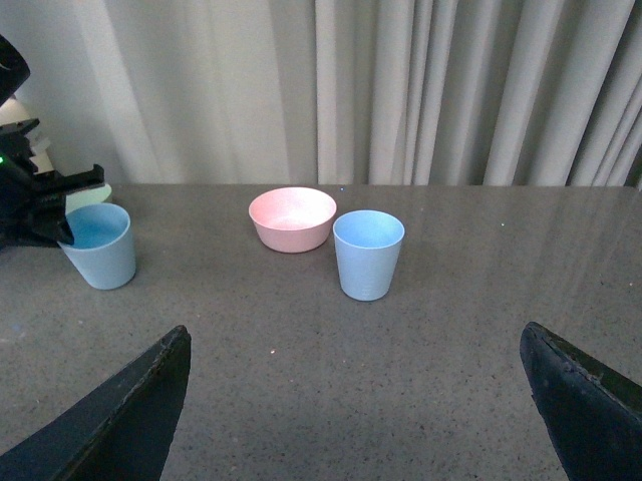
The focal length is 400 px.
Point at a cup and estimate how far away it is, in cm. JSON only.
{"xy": [368, 235], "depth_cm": 47.6}
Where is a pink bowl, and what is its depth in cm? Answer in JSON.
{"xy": [291, 215], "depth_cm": 60.6}
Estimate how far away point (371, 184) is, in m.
0.73
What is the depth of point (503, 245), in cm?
55.9
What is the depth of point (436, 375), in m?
0.37
